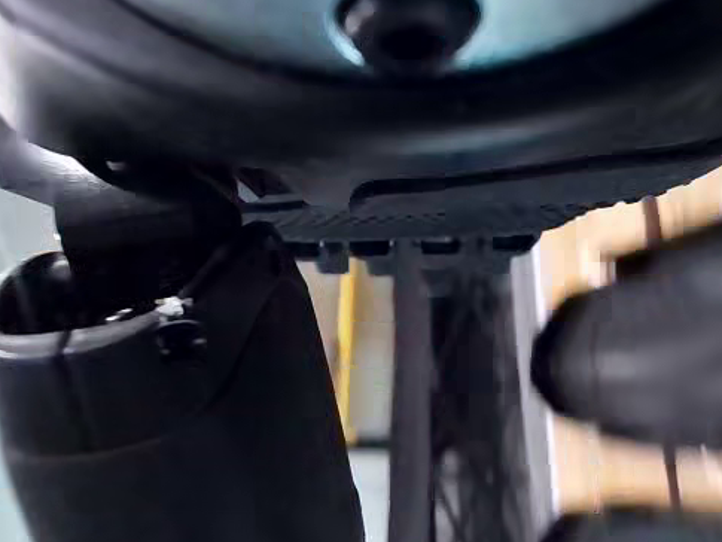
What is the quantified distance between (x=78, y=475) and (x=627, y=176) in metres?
0.08

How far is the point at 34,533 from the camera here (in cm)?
5.4

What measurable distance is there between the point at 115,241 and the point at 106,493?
31 mm

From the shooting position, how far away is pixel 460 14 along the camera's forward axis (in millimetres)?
49

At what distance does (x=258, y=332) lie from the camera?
6.2 centimetres

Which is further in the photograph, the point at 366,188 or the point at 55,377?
the point at 366,188

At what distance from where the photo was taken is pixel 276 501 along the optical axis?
0.06 metres

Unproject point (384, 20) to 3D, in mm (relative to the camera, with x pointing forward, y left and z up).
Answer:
(49, -2, 26)

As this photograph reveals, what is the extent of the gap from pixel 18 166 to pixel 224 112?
0.102ft

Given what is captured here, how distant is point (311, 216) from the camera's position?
79 mm

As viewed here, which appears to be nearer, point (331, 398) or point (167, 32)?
point (167, 32)

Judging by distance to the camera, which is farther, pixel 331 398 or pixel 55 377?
pixel 331 398

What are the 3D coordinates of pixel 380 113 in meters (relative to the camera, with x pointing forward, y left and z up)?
(0.055, -0.002, 0.019)

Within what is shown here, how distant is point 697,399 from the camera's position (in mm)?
259

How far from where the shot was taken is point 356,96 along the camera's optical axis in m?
0.05

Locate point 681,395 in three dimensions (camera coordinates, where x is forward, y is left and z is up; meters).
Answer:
(0.269, -0.195, -0.076)

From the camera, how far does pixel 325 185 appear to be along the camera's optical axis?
0.06 metres

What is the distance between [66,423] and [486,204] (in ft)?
0.21

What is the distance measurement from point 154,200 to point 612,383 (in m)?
0.35

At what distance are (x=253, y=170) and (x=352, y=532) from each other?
66 millimetres

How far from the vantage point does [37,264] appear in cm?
6.0
